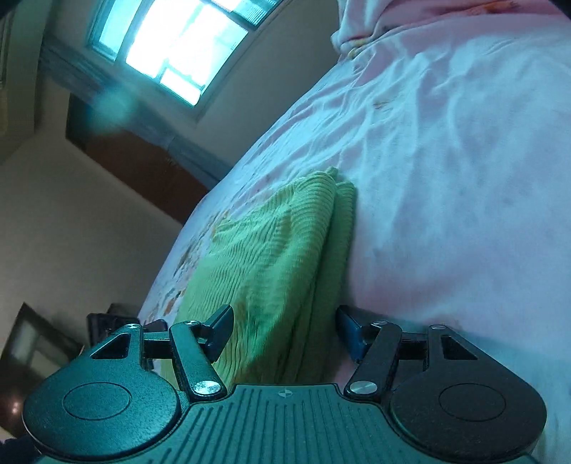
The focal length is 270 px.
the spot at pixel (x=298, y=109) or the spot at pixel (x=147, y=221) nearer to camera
the spot at pixel (x=298, y=109)
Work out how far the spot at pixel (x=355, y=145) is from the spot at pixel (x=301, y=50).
roughly 4.6 feet
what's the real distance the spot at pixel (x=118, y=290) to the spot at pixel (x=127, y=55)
roughly 6.8 feet
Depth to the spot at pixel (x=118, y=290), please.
roughly 6.8 feet
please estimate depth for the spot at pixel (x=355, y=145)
roughly 0.7 feet
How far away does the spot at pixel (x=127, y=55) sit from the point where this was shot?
roughly 4.5 feet
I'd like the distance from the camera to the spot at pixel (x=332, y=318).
roughly 0.4 feet
